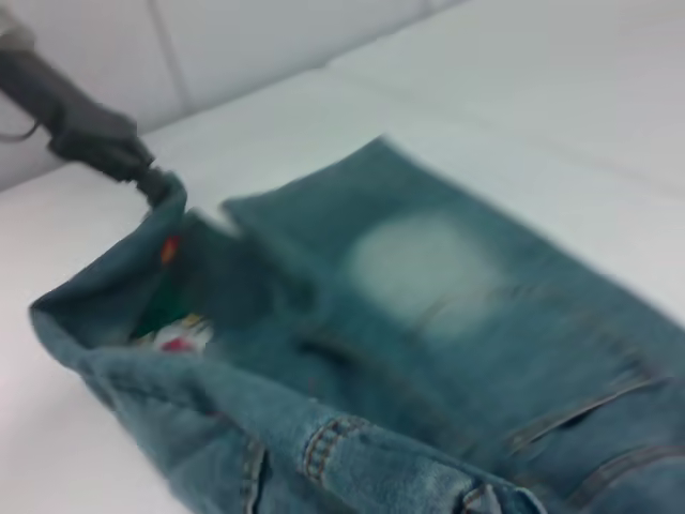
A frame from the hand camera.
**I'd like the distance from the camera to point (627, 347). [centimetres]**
36.0 cm

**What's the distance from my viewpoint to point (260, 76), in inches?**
34.7 in

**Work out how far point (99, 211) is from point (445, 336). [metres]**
0.432 m

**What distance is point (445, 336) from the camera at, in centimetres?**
39.7 cm

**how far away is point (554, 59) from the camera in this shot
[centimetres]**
75.1 cm

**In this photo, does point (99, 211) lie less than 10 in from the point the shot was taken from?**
No

